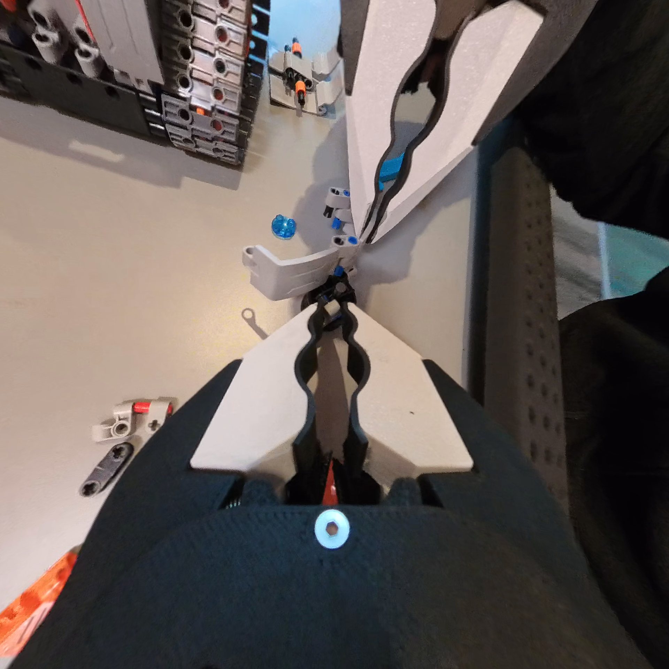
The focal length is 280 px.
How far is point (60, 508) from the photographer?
120mm

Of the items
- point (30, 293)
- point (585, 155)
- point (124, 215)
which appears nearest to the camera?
point (30, 293)

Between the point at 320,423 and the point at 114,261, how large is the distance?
14.5cm

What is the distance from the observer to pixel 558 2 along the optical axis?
98 mm

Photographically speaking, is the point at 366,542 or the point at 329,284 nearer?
the point at 366,542

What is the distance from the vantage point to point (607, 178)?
28.0 centimetres

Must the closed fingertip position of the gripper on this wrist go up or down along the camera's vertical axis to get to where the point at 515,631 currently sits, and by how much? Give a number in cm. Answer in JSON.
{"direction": "down", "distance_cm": 5.7}

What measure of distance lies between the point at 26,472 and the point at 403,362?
0.540 feet

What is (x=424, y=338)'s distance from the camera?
0.204 meters

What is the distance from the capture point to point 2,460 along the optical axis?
11.8cm

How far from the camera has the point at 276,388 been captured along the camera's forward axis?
8.3 centimetres

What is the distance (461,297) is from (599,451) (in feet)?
0.515

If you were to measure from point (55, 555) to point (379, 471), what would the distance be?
0.146 meters

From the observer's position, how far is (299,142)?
0.213 metres

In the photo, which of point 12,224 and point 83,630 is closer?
point 83,630

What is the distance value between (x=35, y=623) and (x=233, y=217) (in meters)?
0.204

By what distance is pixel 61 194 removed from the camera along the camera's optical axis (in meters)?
0.152

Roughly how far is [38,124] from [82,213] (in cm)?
6.0

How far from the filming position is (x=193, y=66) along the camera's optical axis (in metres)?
0.140

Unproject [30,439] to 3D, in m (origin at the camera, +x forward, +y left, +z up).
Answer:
(0.123, 0.133, -0.046)

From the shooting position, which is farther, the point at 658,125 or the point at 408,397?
the point at 658,125

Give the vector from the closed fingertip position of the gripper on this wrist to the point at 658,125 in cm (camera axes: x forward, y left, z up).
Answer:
(8.4, -27.2, 16.0)

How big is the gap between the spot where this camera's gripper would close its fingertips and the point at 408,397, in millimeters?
81

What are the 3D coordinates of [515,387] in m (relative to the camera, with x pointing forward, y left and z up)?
(0.191, -0.123, -0.036)

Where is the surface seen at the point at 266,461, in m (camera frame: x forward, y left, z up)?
(0.064, 0.016, -0.029)

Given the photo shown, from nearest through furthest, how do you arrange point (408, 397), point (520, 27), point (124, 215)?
point (408, 397) → point (520, 27) → point (124, 215)

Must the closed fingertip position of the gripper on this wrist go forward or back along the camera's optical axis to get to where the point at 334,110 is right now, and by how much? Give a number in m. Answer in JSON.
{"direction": "forward", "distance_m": 0.081}
